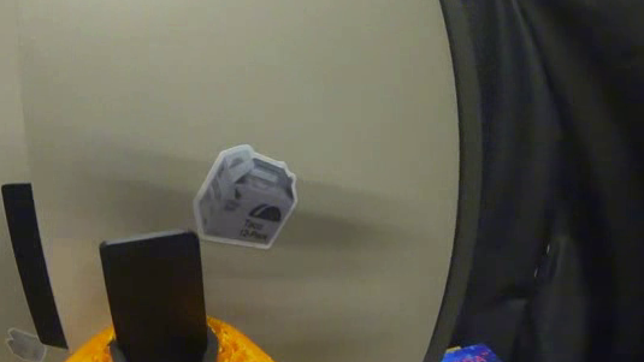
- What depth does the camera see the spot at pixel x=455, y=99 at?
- 0.248 meters
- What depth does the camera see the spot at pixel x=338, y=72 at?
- 0.199 meters
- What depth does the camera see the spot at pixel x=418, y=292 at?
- 0.268 meters
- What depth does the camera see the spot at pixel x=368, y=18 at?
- 0.204 meters
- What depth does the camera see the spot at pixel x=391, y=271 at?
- 0.250 meters
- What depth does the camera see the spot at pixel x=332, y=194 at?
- 0.211 meters
